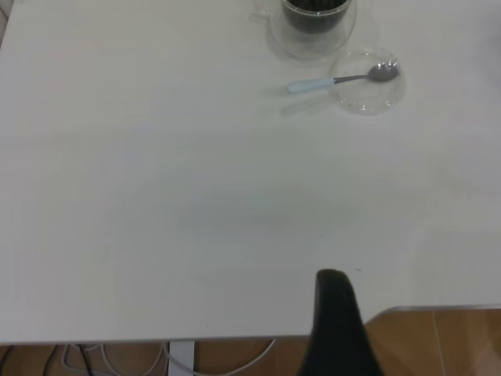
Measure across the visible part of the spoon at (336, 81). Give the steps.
Physical size ≈ 13.2 cm
Edge pixels: (288, 91), (397, 69)
Size in the image = √((397 − 288)² + (91 − 69)²) = 111 px
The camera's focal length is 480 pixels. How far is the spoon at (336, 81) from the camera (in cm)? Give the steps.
Depth = focal length × physical size / size in the image = 480 × 13.2 / 111 = 57.1 cm
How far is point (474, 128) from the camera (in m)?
0.54
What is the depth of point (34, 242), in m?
0.49
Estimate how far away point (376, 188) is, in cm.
51.0
